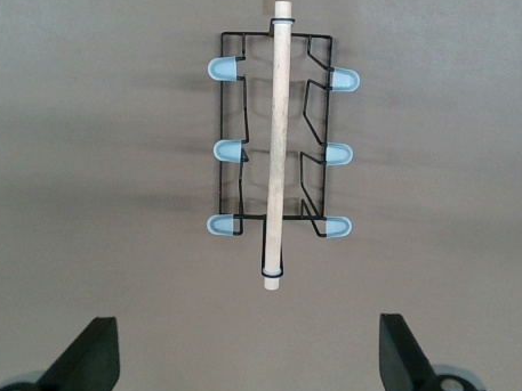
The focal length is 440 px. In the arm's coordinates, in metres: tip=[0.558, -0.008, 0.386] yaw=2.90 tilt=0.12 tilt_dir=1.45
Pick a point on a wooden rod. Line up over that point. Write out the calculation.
Wooden rod: at (273, 144)
Spot straight below the gripper: (265, 140)
Offset right in the image ≈ 0.010 m
Offset up in the image ≈ 0.026 m
Image right, in the arm's axes = (cos(yaw), sin(yaw)) = (cos(2.90), sin(2.90)) = (-0.971, 0.239)
Image up, in the arm's axes = (-sin(yaw), cos(yaw)) = (-0.239, -0.971)
Move = offset right × image right + offset up × image up = 0.010 × (-0.971, 0.239) + 0.026 × (-0.239, -0.971) = (-0.016, -0.023) m
New position = tip + move = (0.558, -0.008) + (-0.016, -0.023) = (0.542, -0.031) m
Distance to move = √((-0.016)² + (-0.023)²) = 0.028 m
Lined up before moving (within 0.02 m)? 0.028 ≥ 0.02, so no
